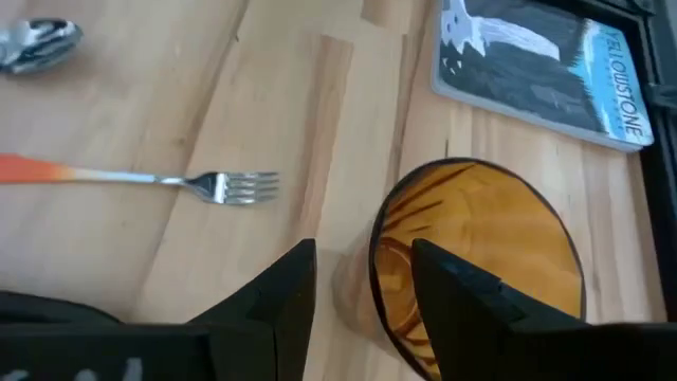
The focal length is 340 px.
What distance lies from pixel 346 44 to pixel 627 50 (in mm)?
314

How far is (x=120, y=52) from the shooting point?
24.3 centimetres

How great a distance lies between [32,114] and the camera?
0.707ft

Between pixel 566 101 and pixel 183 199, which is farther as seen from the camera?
pixel 566 101

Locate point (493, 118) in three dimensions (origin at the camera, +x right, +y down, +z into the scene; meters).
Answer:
(0.138, -0.066, 0.301)

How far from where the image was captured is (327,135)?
258 millimetres

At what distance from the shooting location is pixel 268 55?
27.0 centimetres

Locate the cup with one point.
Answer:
(508,233)

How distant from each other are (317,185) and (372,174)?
1.71 inches

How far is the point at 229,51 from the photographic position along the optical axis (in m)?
0.26

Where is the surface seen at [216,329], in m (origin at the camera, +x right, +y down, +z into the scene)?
(-0.013, 0.015, 0.037)

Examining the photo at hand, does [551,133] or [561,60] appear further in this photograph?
[561,60]

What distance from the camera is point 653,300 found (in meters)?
0.28

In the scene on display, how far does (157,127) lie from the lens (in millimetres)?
231

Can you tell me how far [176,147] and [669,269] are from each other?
1.325 feet

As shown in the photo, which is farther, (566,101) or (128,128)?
(566,101)

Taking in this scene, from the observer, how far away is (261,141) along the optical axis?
245mm

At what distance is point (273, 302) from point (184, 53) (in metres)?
0.25
